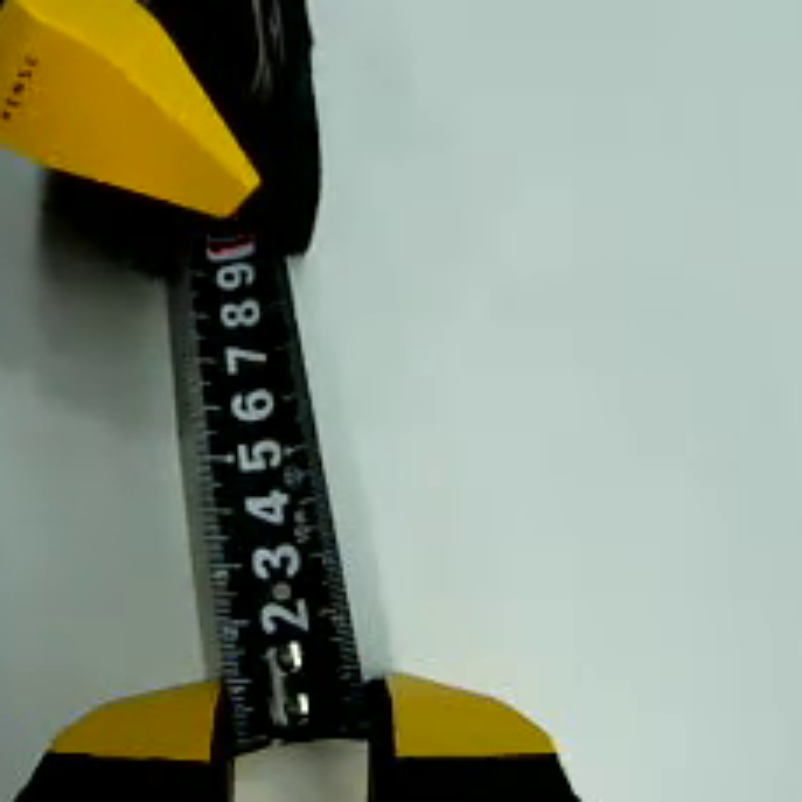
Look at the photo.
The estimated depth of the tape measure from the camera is 0.119 metres.
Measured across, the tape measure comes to 0.023 metres.
